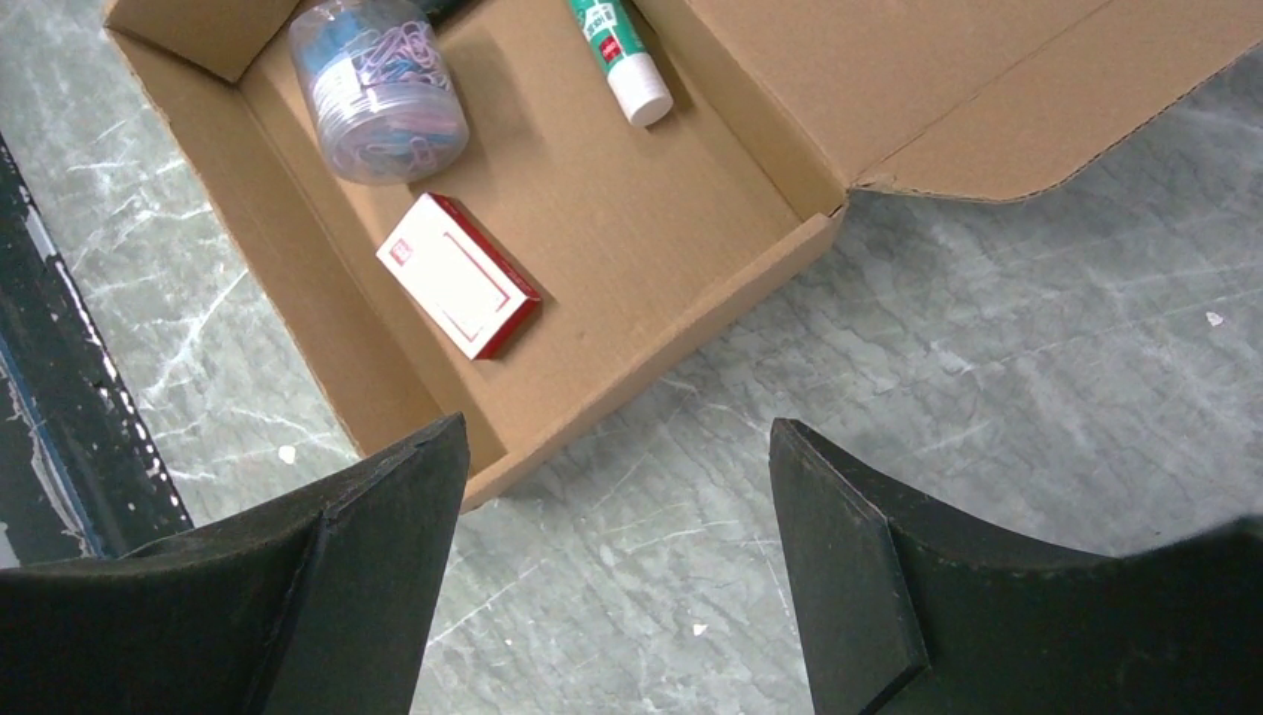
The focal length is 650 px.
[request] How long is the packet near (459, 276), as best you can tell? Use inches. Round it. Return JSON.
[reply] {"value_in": 3}
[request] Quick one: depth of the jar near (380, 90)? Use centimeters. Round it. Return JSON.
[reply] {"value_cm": 25}
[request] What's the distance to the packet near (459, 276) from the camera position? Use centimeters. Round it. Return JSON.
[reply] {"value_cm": 28}
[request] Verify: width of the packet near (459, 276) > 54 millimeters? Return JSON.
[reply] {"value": false}
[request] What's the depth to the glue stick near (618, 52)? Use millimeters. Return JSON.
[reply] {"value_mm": 254}
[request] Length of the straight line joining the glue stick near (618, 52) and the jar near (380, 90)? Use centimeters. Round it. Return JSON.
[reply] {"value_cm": 9}
